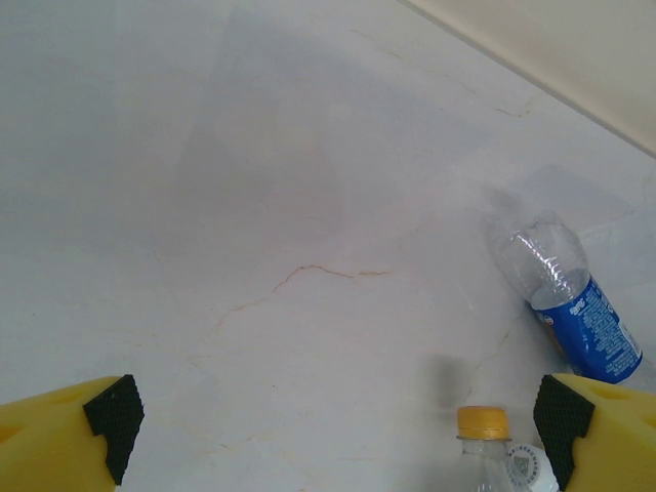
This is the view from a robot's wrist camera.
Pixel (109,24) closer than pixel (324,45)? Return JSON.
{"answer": true}
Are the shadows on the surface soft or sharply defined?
Mostly soft
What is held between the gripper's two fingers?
Nothing
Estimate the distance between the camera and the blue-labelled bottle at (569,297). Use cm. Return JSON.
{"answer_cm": 30.7}
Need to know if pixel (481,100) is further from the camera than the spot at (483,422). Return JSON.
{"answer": true}
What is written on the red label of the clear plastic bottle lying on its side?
Its label is blue, not red
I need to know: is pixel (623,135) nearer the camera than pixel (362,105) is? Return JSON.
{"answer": false}
